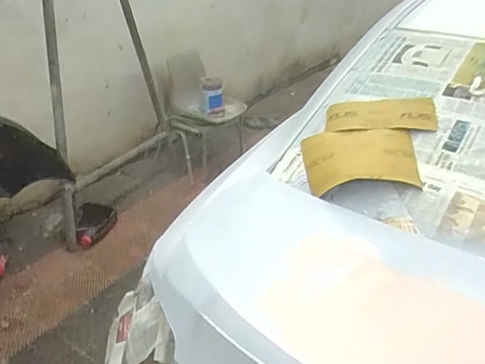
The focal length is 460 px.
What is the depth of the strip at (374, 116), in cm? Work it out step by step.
Edge pixels: (326, 115), (436, 114)
Real span: about 23.8 cm
Span in the image = sqrt((436 - 326)^2 + (115 - 114)^2) = 110 px
Distance from the camera = focal length * real span / span in the image = 460 * 23.8 / 110 = 99.5 cm
